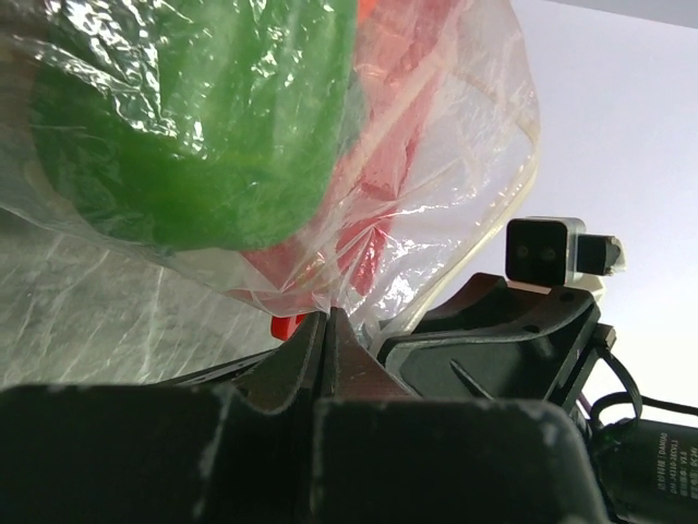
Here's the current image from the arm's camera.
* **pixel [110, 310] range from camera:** 0.234m
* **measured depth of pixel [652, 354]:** 0.704m
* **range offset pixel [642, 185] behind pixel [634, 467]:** 0.497m
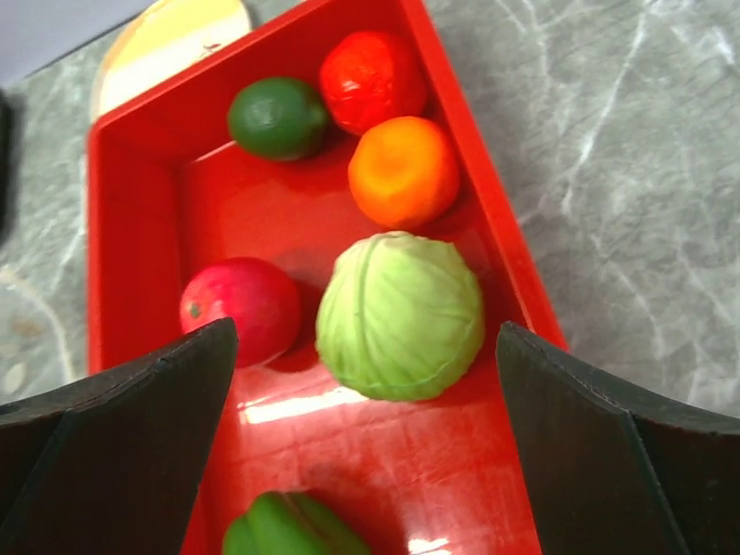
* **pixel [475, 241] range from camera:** 0.311m
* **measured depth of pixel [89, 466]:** 0.077m
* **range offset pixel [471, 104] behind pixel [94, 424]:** 0.269m
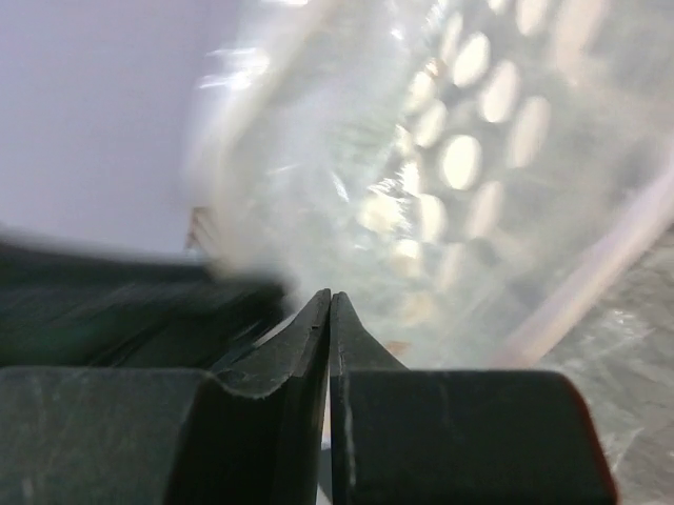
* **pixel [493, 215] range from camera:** 0.278m
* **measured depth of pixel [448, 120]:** 0.301m
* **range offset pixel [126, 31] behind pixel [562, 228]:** 0.259m
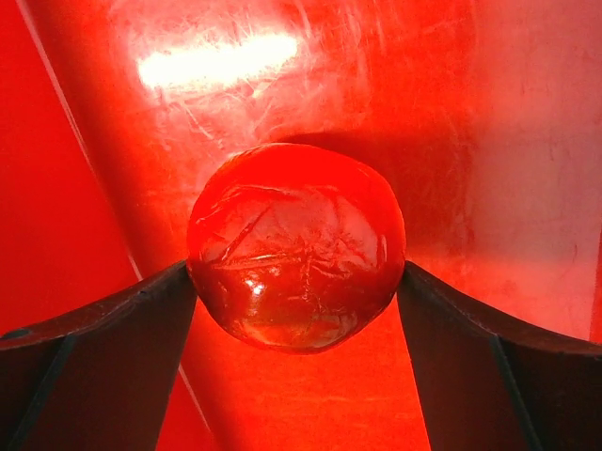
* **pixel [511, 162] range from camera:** 0.146m
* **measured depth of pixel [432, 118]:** 0.144m
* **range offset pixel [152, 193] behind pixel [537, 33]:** 0.051m
